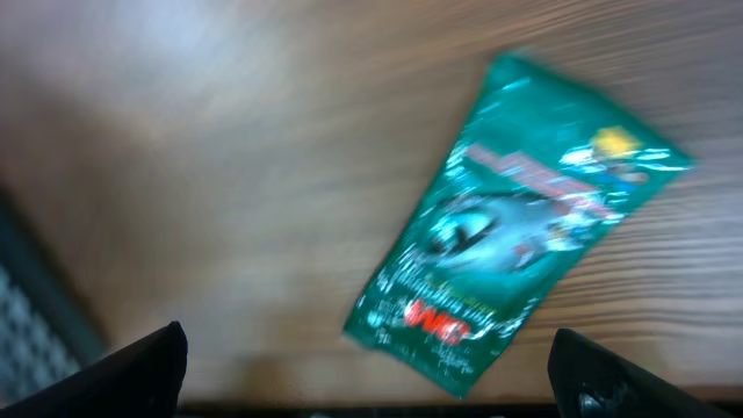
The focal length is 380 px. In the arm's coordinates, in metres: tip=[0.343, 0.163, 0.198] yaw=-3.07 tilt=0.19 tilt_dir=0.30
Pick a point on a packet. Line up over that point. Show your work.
Packet: pixel (558, 163)
Going straight down, the gripper lands at: (420, 129)
Offset right in the image: about 0.094 m
Offset up in the image: about -0.014 m
Image right, in the arm's axes = (cos(yaw), sin(yaw)) = (cos(-3.07), sin(-3.07)) = (-0.997, -0.072)
Image up, in the arm's axes = (-sin(yaw), cos(yaw)) = (0.072, -0.997)
Move = offset right * image right + offset up * image up = 0.094 * (-0.997, -0.072) + (-0.014) * (0.072, -0.997) = (-0.095, 0.007) m
New position = tip + move = (0.343, 0.163) + (-0.095, 0.007) = (0.248, 0.170) m
Distance to move = sqrt((-0.095)^2 + 0.007^2) = 0.095 m
Already lined up (within 0.02 m)? 0.095 >= 0.02, so no
